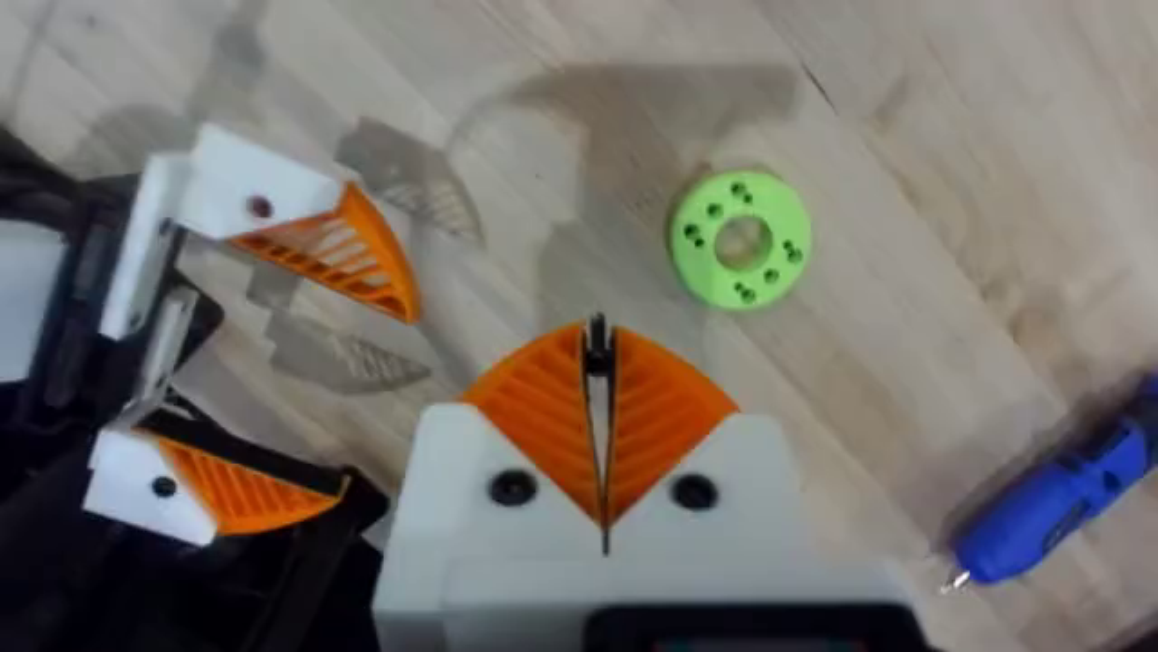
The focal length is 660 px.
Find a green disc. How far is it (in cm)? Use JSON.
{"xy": [733, 196], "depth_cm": 41.1}
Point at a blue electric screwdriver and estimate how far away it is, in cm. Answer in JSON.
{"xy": [1072, 488], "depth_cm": 46.6}
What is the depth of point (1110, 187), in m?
0.44
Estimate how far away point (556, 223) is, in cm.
42.9
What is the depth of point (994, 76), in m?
0.41
